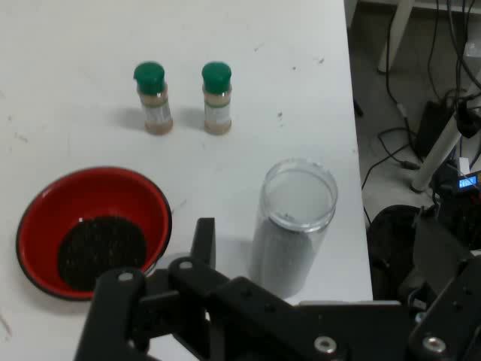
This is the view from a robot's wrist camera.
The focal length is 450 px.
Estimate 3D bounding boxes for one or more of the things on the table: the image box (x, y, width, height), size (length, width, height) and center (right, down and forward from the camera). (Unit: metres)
- clear plastic jar: [250, 159, 87, 139]; [0.060, 0.059, 0.178]; [0.045, 0.058, 0.439] m
- red bowl: [17, 167, 155, 133]; [0.152, 0.138, 0.060]; [-0.153, 0.062, 0.498] m
- spice bottle: [201, 62, 30, 73]; [0.034, 0.033, 0.102]; [-0.030, -0.099, 0.583] m
- spice bottle: [134, 62, 39, 73]; [0.035, 0.034, 0.101]; [-0.109, -0.098, 0.579] m

